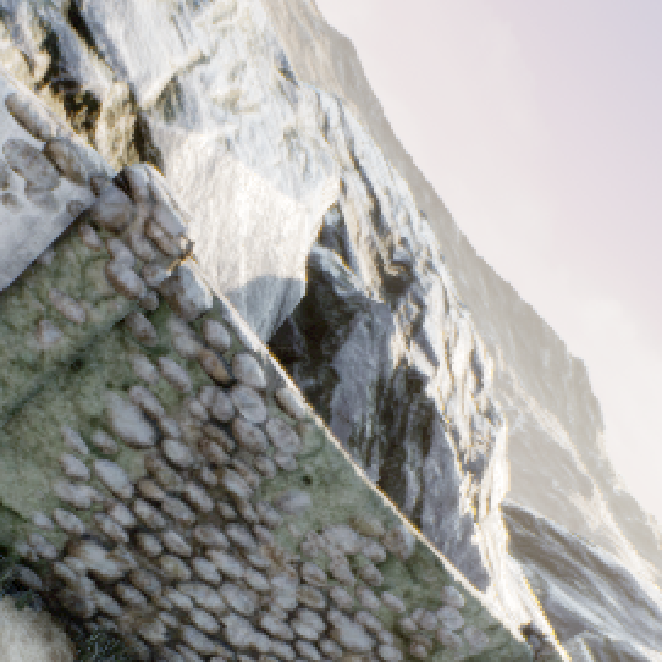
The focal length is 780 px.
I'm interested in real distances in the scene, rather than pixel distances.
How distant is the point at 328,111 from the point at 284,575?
37.9 ft

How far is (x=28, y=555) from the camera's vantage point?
623 centimetres

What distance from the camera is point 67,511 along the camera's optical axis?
6.18m

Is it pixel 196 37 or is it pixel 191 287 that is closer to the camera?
pixel 191 287

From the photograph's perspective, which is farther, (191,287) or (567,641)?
(567,641)

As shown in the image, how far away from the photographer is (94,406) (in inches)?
233

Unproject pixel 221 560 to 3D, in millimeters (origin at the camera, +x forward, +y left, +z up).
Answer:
(6717, 983, -2062)

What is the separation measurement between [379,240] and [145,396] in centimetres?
1125

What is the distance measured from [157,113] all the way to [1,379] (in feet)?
8.81

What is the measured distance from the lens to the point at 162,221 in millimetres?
5561

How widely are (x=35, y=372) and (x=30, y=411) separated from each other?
37 cm

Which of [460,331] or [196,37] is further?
[460,331]

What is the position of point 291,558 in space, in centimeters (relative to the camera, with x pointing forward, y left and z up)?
(689, 35, -208)

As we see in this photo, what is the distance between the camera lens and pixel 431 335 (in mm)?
15679

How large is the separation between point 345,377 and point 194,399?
4047 mm

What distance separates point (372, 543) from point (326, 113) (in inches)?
431

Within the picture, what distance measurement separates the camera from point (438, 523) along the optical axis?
395 inches

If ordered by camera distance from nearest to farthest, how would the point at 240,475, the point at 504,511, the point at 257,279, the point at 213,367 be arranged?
1. the point at 213,367
2. the point at 240,475
3. the point at 257,279
4. the point at 504,511

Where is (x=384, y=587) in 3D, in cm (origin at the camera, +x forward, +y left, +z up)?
(727, -52, -246)

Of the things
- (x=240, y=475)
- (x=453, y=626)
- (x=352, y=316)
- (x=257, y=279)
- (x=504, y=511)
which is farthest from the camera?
(x=504, y=511)

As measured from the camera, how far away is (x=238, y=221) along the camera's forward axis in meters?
8.45

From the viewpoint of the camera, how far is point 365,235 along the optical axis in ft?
50.9

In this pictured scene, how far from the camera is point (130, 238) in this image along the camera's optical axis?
555 cm
